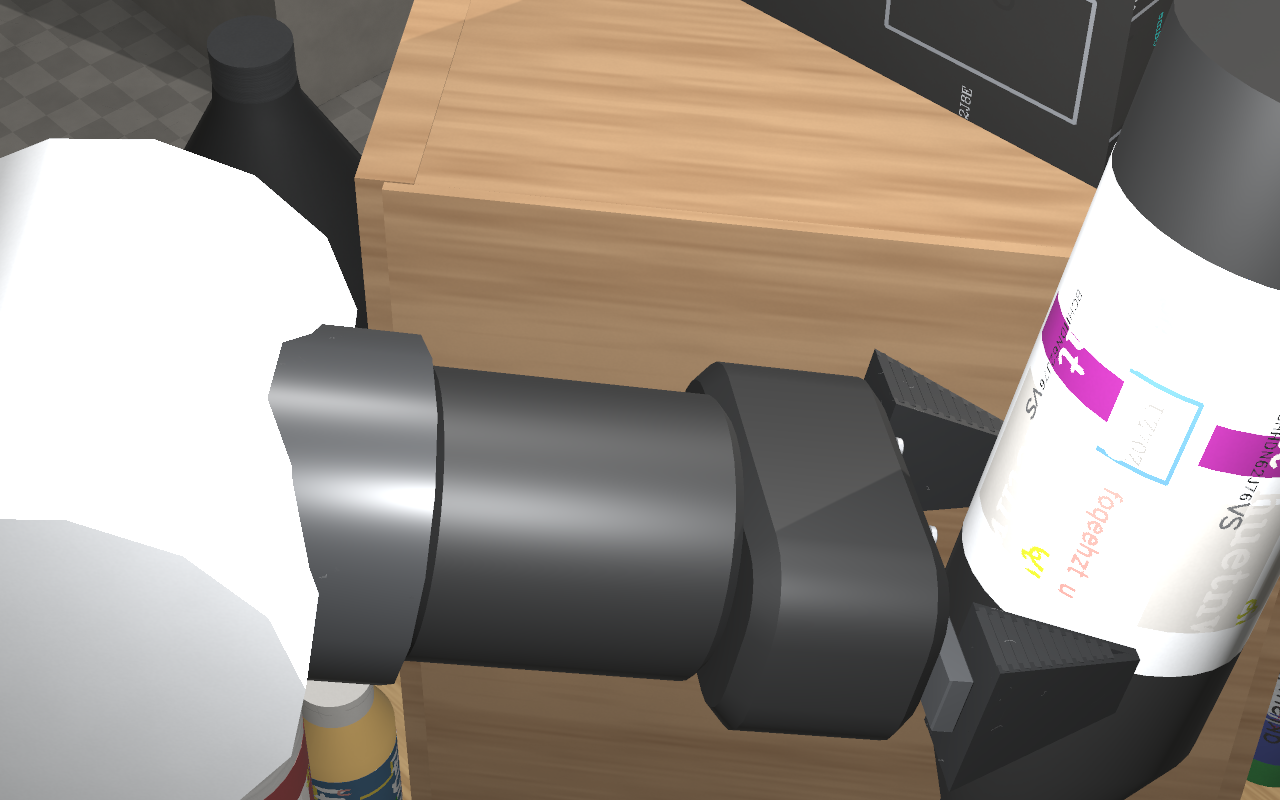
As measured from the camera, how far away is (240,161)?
34.73 inches

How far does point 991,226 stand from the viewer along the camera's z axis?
2.399 ft

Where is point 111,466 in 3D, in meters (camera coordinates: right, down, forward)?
(-0.106, 0.013, 0.500)

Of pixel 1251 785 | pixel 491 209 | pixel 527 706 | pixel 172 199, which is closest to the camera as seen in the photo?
pixel 172 199

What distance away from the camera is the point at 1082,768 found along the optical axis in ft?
2.023

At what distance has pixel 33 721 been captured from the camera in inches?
20.95

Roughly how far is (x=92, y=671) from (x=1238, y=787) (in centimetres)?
50.1

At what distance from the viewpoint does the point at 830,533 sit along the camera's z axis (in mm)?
570

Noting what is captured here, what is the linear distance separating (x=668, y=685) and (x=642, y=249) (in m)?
0.207

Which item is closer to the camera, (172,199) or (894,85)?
(172,199)

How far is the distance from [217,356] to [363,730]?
443 mm

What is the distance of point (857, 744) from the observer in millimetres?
897

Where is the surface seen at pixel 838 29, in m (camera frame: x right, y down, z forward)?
(0.062, -0.116, 0.782)

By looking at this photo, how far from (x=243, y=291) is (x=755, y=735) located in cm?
40.1

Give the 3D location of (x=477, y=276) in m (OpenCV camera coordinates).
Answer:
(-0.049, -0.038, 0.759)

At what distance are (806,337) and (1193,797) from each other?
0.839 ft

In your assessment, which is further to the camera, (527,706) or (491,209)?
(527,706)

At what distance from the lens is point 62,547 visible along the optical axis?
1.614ft

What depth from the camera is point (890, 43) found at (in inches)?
30.28

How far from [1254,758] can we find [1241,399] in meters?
0.508

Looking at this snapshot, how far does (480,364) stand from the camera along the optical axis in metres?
0.786

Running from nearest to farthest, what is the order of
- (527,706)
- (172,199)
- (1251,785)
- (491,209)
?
(172,199) < (491,209) < (527,706) < (1251,785)

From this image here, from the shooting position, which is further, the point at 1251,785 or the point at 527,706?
the point at 1251,785
